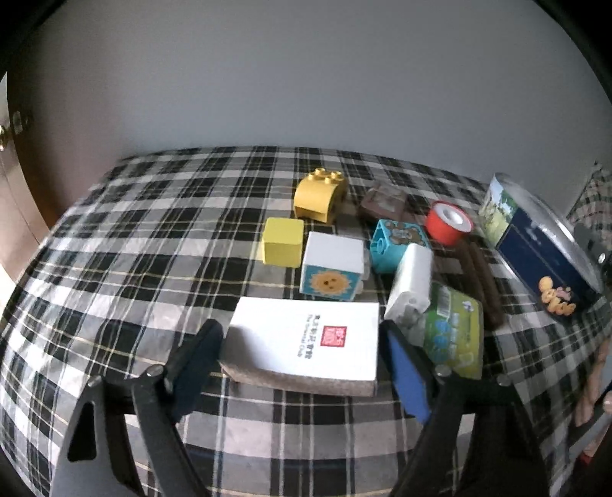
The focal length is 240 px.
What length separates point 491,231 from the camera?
0.22 m

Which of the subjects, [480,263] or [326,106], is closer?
[480,263]

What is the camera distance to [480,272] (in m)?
0.17

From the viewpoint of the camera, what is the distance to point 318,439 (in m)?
0.10

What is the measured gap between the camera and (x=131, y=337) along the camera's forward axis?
0.413 feet

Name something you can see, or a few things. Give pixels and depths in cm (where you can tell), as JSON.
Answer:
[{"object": "turquoise block", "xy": [399, 239], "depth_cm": 16.4}, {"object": "cookie tin", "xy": [543, 259]}, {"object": "bed", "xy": [114, 267], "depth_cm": 16.6}, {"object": "sun block", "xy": [331, 283], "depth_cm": 15.0}]

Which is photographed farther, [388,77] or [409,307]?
[388,77]

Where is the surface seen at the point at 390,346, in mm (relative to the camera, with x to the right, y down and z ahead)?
(42, 39, 96)

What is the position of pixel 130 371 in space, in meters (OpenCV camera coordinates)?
(-0.109, 0.071, 0.110)

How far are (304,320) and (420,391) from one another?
61 millimetres

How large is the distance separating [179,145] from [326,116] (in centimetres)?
26.6

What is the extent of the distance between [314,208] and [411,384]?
0.15 m

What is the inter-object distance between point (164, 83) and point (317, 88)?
0.858ft

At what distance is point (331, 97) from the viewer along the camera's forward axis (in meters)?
0.30

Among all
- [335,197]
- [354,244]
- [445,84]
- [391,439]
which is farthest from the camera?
[445,84]

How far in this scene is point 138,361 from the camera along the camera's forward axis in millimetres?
116

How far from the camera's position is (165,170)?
11.64 inches

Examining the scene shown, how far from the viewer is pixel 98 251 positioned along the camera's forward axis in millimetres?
178
